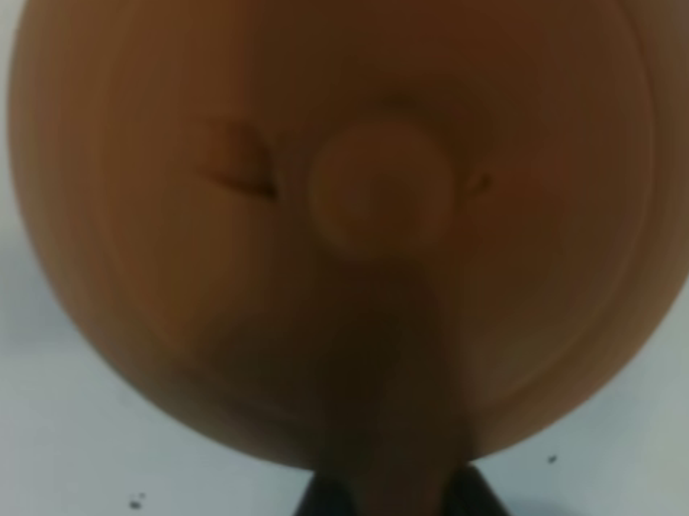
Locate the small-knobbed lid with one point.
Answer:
(380, 193)

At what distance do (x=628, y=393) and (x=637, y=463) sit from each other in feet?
0.07

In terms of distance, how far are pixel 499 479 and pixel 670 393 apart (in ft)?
0.19

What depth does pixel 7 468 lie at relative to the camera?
189 millimetres

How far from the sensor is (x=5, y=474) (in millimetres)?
189

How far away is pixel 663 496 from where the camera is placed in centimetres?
25.1

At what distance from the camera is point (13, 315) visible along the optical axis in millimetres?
187

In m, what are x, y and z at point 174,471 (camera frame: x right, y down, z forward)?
(-0.039, 0.049, 0.199)

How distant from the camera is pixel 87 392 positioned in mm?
192

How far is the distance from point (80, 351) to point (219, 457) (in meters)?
0.04

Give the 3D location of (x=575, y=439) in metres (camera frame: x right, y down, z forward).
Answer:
(0.063, 0.050, 0.239)

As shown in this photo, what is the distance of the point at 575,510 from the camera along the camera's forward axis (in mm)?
242

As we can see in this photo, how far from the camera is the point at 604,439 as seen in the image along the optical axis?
242 mm

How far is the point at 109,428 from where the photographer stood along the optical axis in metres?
0.19
